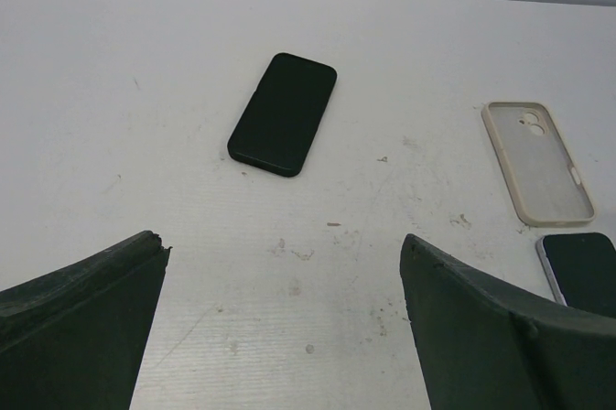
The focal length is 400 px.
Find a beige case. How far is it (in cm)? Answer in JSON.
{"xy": [546, 188], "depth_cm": 39.9}
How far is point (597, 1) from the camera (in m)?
0.596
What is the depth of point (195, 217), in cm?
35.3
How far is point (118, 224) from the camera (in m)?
0.343
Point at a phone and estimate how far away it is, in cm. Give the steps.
Pixel: (271, 139)
Opposite edges: (250, 100), (317, 127)
Span in pixels = √((317 − 250)² + (127 − 100)²) = 72 px
Physical span ≈ 7.5 cm
Depth = focal length × physical span / span in pixels = 400 × 7.5 / 72 = 41.7 cm
